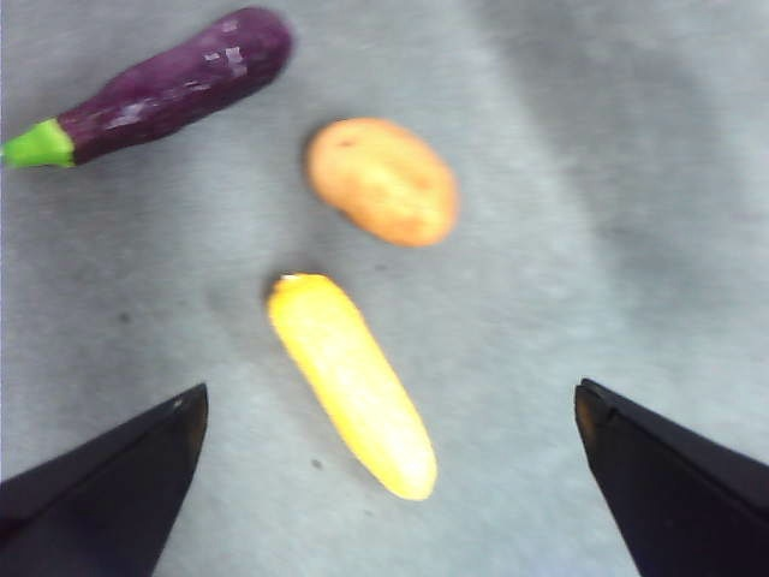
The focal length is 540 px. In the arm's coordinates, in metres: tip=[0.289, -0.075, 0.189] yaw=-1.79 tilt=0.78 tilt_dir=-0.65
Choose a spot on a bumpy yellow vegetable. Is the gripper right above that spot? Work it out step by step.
Bumpy yellow vegetable: pixel (325, 333)
Where the gripper would land: (265, 444)
Offset right in the image ≈ 0.019 m
Offset up in the image ≈ 0.051 m
Image right, in the arm's axes = (cos(yaw), sin(yaw)) = (cos(-1.79), sin(-1.79)) = (-0.217, -0.976)
Image up, in the arm's axes = (-sin(yaw), cos(yaw)) = (0.976, -0.217)
Move = offset right * image right + offset up * image up = 0.019 * (-0.217, -0.976) + 0.051 * (0.976, -0.217) = (0.046, -0.030) m
Target = tip + move = (0.289, -0.075) + (0.046, -0.030) = (0.335, -0.105) m
Distance to move = sqrt(0.046^2 + (-0.030)^2) = 0.055 m
Lined up (within 0.02 m)? 0.055 >= 0.02, so no
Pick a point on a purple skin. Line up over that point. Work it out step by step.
Purple skin: pixel (238, 54)
Where the gripper would land: (265, 444)
Offset right in the image ≈ -0.036 m
Offset up in the image ≈ 0.205 m
Image right, in the arm's axes = (cos(yaw), sin(yaw)) = (cos(-1.79), sin(-1.79)) = (-0.217, -0.976)
Image up, in the arm's axes = (-sin(yaw), cos(yaw)) = (0.976, -0.217)
Move = offset right * image right + offset up * image up = -0.036 * (-0.217, -0.976) + 0.205 * (0.976, -0.217) = (0.208, -0.009) m
Target = tip + move = (0.289, -0.075) + (0.208, -0.009) = (0.497, -0.084) m
Distance to move = sqrt(0.208^2 + (-0.009)^2) = 0.208 m
Lined up before moving (within 0.02 m)? 0.208 >= 0.02, so no
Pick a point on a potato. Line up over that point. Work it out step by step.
Potato: pixel (373, 168)
Where the gripper would land: (265, 444)
Offset right in the image ≈ 0.040 m
Offset up in the image ≈ 0.144 m
Image right, in the arm's axes = (cos(yaw), sin(yaw)) = (cos(-1.79), sin(-1.79)) = (-0.217, -0.976)
Image up, in the arm's axes = (-sin(yaw), cos(yaw)) = (0.976, -0.217)
Move = offset right * image right + offset up * image up = 0.040 * (-0.217, -0.976) + 0.144 * (0.976, -0.217) = (0.132, -0.070) m
Target = tip + move = (0.289, -0.075) + (0.132, -0.070) = (0.421, -0.145) m
Distance to move = sqrt(0.132^2 + (-0.070)^2) = 0.149 m
Lined up before moving (within 0.02 m)? 0.149 >= 0.02, so no
